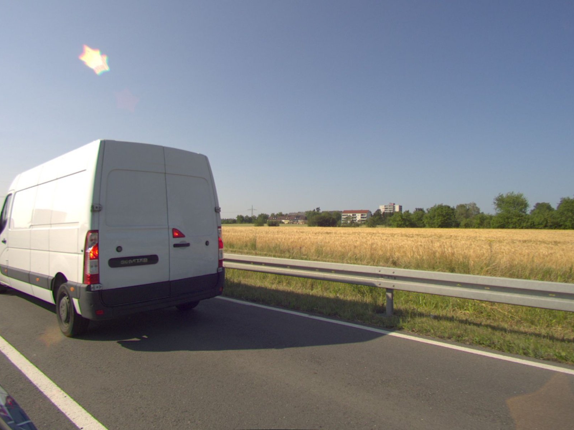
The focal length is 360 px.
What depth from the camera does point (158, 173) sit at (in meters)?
3.17

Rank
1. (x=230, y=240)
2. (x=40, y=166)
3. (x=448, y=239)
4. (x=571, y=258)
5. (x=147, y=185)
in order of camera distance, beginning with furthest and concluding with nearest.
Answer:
(x=448, y=239) > (x=571, y=258) > (x=40, y=166) > (x=230, y=240) > (x=147, y=185)

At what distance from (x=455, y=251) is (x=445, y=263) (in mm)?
1584

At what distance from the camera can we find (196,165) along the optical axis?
3483mm

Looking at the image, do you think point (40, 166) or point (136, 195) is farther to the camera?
point (40, 166)

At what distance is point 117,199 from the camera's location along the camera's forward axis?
362 cm

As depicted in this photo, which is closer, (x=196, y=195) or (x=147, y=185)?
(x=147, y=185)

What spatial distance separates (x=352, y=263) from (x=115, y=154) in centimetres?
376

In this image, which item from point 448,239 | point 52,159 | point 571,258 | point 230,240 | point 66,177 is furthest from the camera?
point 448,239

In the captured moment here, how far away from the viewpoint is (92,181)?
13.3 feet

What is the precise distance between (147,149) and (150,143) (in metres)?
0.06

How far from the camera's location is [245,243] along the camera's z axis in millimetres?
3869

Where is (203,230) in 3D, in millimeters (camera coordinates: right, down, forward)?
(-814, 148, 3447)

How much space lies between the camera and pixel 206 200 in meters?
3.50

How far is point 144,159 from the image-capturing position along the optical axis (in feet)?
10.7

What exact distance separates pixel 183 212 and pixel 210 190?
382mm

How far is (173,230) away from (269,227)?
1.25 m

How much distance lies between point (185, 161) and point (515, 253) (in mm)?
13850

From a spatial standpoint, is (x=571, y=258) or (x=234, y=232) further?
(x=571, y=258)

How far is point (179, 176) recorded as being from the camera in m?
3.35

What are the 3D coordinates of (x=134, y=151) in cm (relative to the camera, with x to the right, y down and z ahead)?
(-150, -61, 347)

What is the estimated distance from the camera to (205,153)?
3.55 m

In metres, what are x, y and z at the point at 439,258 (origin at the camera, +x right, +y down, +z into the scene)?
(5.40, 1.50, 12.85)
